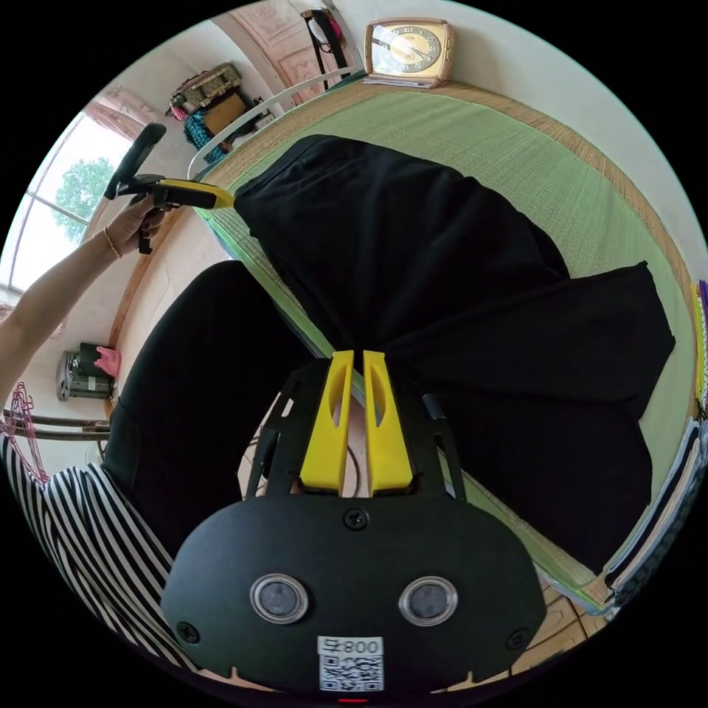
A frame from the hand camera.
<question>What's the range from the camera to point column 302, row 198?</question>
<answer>8.1 in or so.</answer>
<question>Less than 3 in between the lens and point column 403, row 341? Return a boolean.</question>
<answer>False</answer>
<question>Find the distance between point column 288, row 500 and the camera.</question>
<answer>I'd say 1.8 in.</answer>
